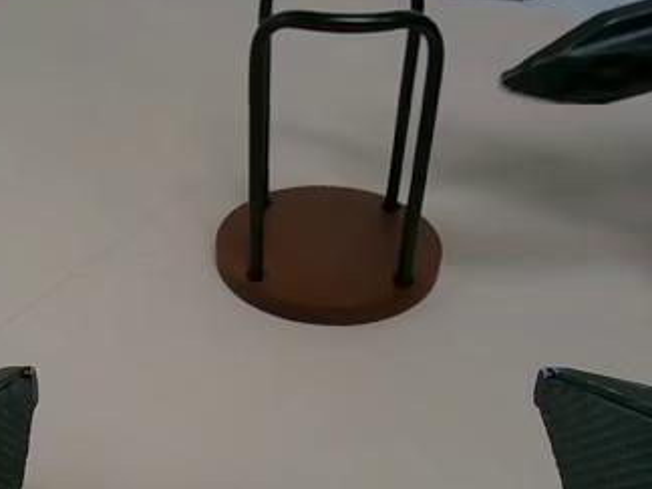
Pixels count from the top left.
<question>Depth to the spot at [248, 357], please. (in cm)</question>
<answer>31.7 cm from the camera.</answer>
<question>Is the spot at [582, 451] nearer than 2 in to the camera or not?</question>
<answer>no</answer>
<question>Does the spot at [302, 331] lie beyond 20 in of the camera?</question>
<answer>no</answer>
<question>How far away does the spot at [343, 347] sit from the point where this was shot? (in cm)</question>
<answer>The spot at [343, 347] sits about 32.5 cm away.</answer>
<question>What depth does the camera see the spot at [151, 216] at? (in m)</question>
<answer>0.403 m or so.</answer>
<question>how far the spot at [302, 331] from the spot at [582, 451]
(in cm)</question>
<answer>I get 24.1 cm.</answer>
